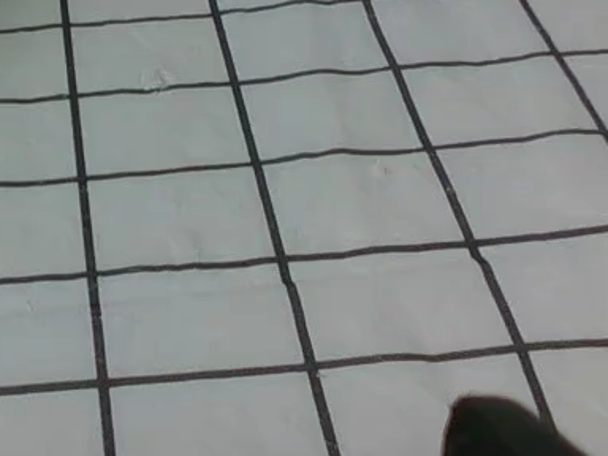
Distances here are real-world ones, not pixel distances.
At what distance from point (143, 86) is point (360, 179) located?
75 millimetres

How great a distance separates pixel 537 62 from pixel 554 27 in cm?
2.1

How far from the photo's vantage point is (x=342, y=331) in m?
0.340

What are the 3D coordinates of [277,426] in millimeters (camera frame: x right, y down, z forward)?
(-6, 43, 316)

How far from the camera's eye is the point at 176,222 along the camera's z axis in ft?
1.210

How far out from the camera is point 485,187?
1.261ft

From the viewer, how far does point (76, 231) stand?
36.5cm

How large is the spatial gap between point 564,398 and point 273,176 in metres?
0.100

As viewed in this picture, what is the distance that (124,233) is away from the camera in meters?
0.365

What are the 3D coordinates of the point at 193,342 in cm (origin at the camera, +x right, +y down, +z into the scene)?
(-2.5, 2.7, 33.5)

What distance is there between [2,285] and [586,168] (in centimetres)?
15.6

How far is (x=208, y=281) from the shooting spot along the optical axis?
0.352m

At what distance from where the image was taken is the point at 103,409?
1.041 ft

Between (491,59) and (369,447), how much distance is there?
0.158 m

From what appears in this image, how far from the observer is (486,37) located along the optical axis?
442 mm

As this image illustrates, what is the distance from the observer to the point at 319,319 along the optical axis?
0.342m

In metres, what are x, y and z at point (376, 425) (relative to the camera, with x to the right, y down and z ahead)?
(0.015, 0.042, 0.318)

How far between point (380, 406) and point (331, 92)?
0.403 feet
